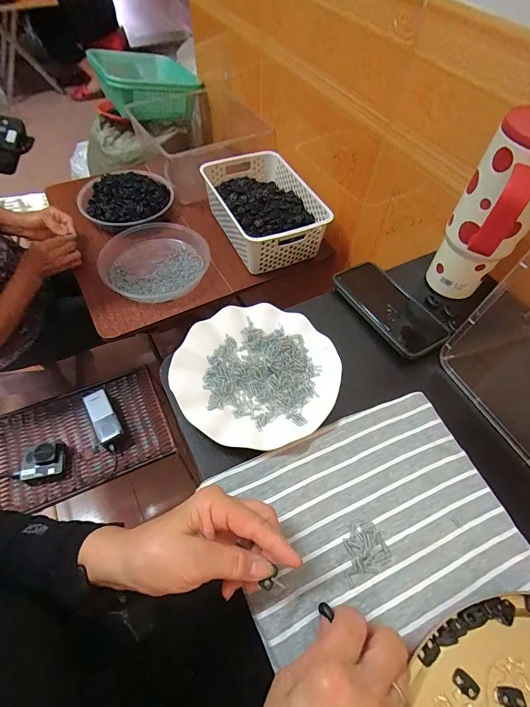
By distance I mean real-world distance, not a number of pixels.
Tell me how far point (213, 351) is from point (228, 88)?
1036 mm

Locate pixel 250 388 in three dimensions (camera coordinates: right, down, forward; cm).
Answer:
(-1.7, 3.9, 41.0)

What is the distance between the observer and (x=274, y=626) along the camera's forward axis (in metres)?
0.29

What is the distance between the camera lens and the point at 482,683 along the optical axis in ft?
0.91

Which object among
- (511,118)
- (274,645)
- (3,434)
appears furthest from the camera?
(3,434)

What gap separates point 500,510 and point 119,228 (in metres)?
0.88

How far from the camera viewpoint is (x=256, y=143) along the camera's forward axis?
93.5 centimetres

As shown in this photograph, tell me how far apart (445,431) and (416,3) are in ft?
1.89

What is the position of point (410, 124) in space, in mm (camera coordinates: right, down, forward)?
(237, -372, 583)

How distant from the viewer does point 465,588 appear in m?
0.32

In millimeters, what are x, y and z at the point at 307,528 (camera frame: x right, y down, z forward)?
(40, 164, 335)

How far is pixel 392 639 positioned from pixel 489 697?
0.10 m

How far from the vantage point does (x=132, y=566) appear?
253 mm

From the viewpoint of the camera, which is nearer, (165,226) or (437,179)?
(437,179)

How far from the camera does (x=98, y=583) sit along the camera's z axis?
0.28 meters

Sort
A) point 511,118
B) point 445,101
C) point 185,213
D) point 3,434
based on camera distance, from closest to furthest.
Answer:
point 511,118
point 445,101
point 3,434
point 185,213

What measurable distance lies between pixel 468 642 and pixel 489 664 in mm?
19

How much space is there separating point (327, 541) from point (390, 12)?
0.72 metres

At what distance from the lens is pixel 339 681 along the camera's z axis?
21.6 cm

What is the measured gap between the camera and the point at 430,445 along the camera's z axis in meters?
0.39

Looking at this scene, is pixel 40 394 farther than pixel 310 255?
Yes

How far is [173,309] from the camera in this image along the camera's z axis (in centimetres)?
76.5

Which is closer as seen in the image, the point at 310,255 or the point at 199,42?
the point at 310,255
